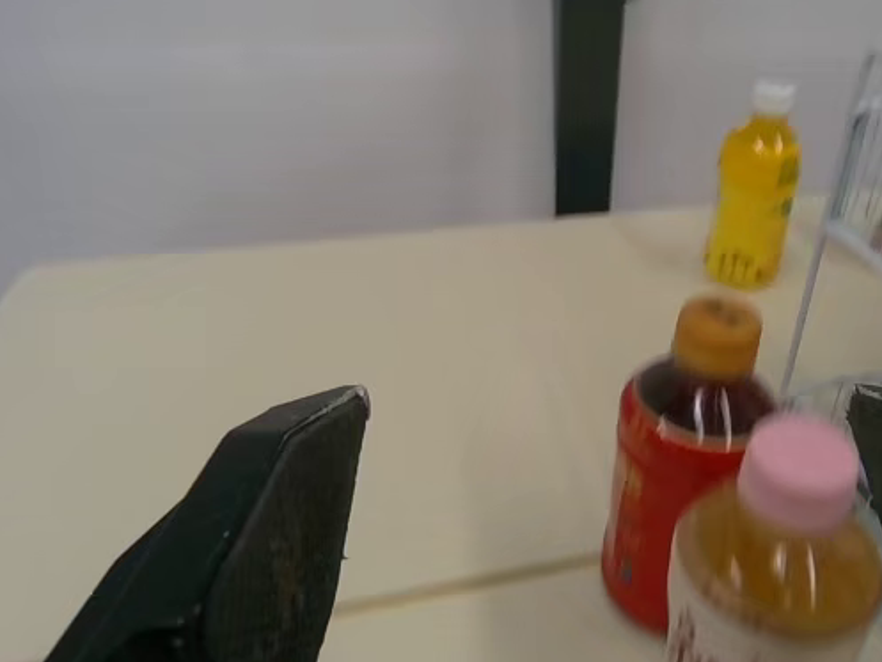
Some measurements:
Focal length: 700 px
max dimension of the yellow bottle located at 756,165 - 154 millimetres
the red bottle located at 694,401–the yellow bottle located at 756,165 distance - 318 millimetres
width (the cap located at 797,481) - 29 millimetres
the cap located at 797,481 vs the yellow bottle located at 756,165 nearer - the cap
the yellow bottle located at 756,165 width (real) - 55 millimetres
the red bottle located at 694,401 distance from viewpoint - 250 millimetres
